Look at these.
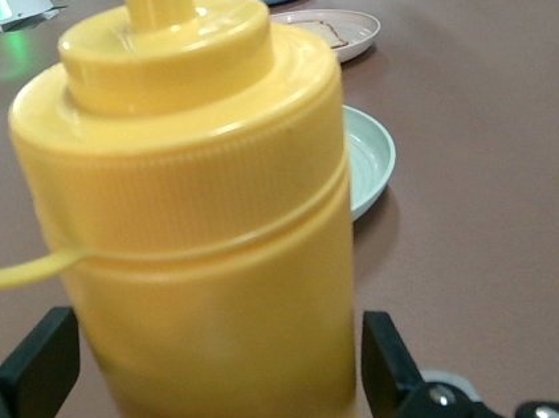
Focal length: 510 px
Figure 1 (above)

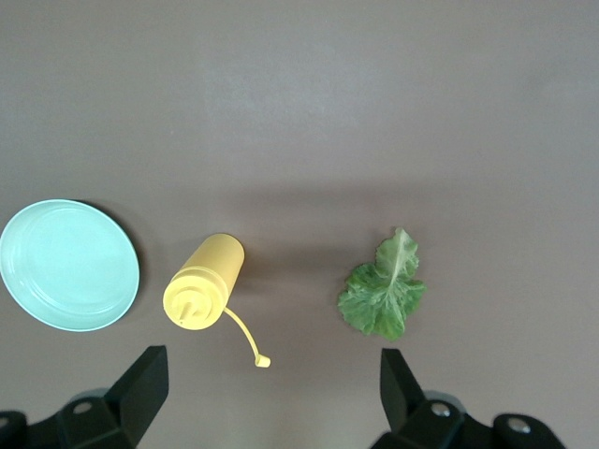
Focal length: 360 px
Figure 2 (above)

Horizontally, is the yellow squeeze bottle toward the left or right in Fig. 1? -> Left.
